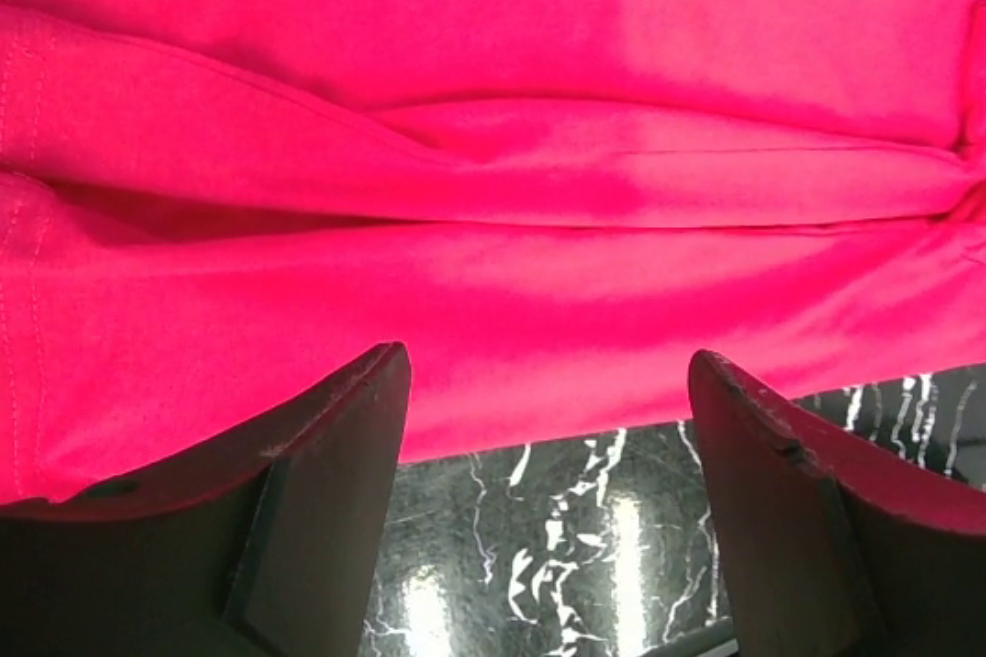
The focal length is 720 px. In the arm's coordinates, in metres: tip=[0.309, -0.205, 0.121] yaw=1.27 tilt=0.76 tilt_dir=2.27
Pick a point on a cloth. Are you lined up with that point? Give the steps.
Cloth: at (324, 90)
Spot straight below the gripper: (412, 260)
Offset right in the picture ≈ -0.024 m
Offset up in the picture ≈ 0.055 m
Picture right, in the arm's axes = (cos(yaw), sin(yaw)) = (cos(1.27), sin(1.27)) = (0.296, 0.955)
Picture up, in the arm's axes = (-sin(yaw), cos(yaw)) = (-0.955, 0.296)
Move = offset right × picture right + offset up × picture up = -0.024 × (0.296, 0.955) + 0.055 × (-0.955, 0.296) = (-0.060, -0.007) m
Target = tip + move = (0.309, -0.205) + (-0.060, -0.007) = (0.249, -0.212) m
Length of the move = √((-0.060)² + (-0.007)²) = 0.060 m
Lined up (within 0.02 m)? 0.060 ≥ 0.02, so no
